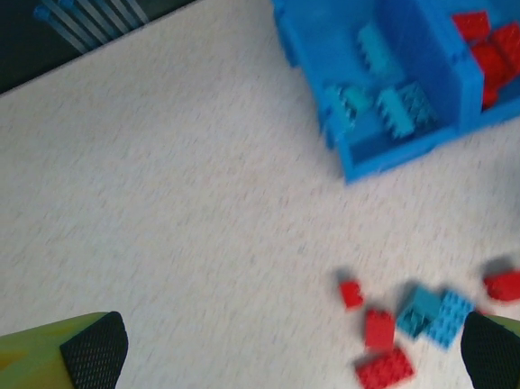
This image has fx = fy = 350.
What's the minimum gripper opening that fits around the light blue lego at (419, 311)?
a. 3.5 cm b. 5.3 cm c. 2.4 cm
a
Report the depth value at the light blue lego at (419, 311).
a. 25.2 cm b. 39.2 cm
b
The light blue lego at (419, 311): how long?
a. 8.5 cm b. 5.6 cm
b
